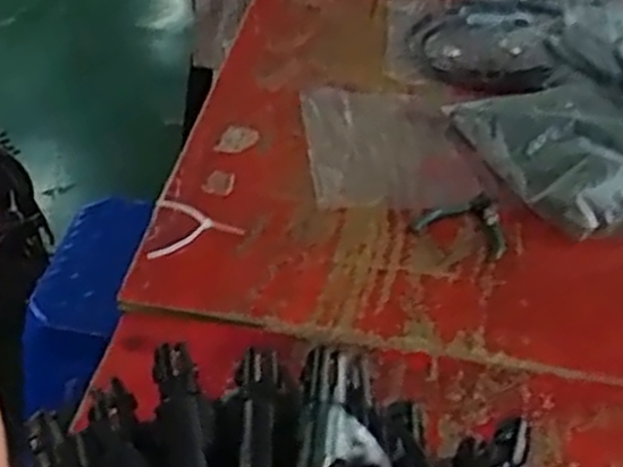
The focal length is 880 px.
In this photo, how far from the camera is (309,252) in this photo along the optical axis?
0.92 metres

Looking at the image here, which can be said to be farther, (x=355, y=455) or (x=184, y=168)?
(x=184, y=168)

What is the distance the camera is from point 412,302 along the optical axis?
87.2 cm

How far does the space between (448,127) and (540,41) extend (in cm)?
20.2

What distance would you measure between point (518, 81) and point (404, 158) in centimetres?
22.8

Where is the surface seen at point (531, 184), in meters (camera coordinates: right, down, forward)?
(0.241, -0.053, 1.019)

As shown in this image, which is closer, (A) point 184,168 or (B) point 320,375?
(B) point 320,375

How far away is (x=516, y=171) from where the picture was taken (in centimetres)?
104.6

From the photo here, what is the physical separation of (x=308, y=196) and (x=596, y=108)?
0.36 meters

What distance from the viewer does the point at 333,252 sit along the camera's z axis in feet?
3.04

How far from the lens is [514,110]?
1.11 m

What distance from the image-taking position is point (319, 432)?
56.1cm

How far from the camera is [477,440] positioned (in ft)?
2.33

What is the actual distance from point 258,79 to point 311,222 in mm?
341

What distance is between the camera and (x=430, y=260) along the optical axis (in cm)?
94.3

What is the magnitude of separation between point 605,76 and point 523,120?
170 millimetres

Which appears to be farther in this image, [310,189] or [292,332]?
[310,189]

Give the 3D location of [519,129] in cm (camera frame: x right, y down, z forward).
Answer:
(23.9, -12.0, 107.5)

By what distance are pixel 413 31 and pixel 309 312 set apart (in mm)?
618

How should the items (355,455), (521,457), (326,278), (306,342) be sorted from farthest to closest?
(326,278)
(306,342)
(521,457)
(355,455)

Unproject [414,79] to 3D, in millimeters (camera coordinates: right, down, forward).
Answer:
(135, -204, 1222)

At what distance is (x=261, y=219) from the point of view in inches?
37.88

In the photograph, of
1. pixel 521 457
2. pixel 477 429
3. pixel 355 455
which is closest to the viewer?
pixel 355 455
